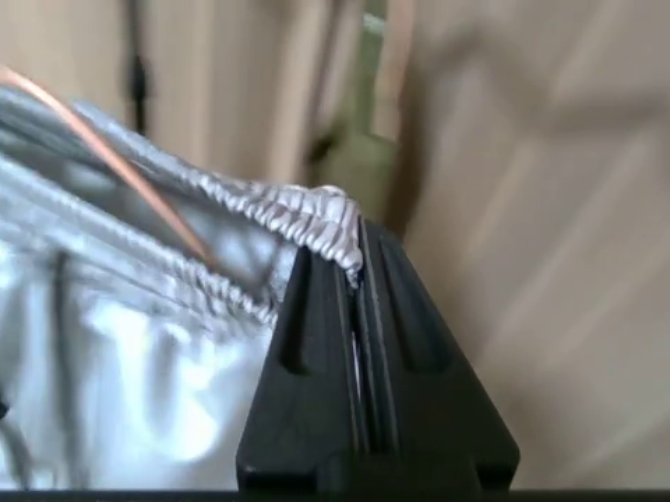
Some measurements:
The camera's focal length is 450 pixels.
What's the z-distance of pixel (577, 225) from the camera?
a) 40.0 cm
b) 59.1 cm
b)
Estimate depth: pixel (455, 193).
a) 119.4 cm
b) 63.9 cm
b)
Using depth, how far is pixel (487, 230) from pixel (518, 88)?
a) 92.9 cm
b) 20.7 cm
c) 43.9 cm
b)
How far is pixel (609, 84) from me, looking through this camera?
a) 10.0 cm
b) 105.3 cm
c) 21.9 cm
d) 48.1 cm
d)
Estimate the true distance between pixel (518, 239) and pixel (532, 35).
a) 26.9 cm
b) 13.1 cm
a)
